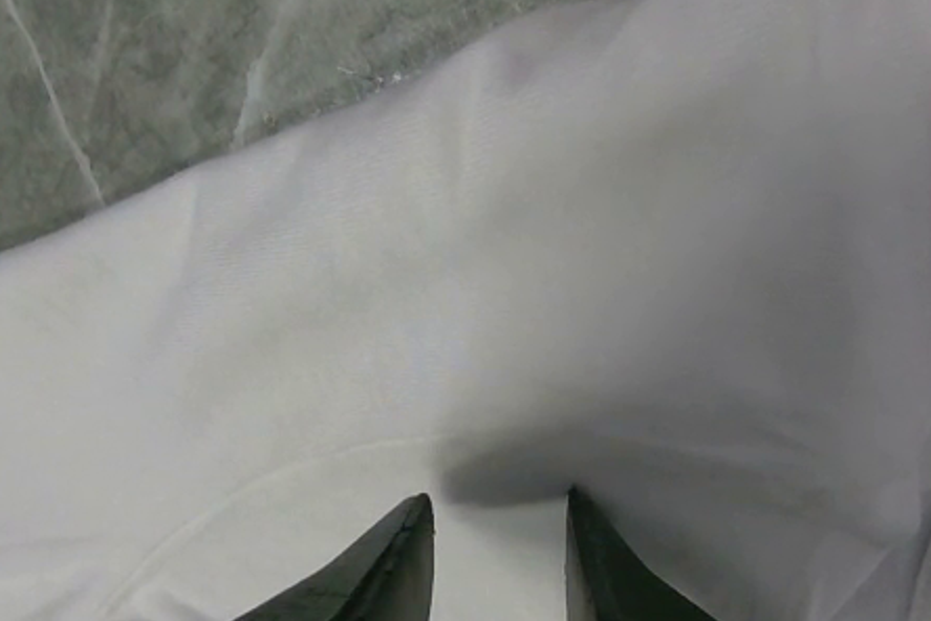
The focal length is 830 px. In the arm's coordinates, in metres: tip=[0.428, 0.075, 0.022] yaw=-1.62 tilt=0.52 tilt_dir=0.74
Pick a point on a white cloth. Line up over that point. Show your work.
White cloth: pixel (768, 246)
Spot straight below the gripper: (509, 501)
Offset right in the image: about 0.040 m
Offset up in the image: about 0.054 m
Image right, in the arm's axes = (cos(yaw), sin(yaw)) = (cos(-1.62), sin(-1.62)) = (-0.049, -0.999)
Image up, in the arm's axes = (-sin(yaw), cos(yaw)) = (0.999, -0.049)
Move = offset right * image right + offset up * image up = 0.040 * (-0.049, -0.999) + 0.054 * (0.999, -0.049) = (0.052, -0.043) m
Target = tip + move = (0.428, 0.075) + (0.052, -0.043) = (0.480, 0.032) m
Distance to move = sqrt(0.052^2 + (-0.043)^2) = 0.067 m
Lined up already (within 0.02 m)? 0.067 >= 0.02, so no
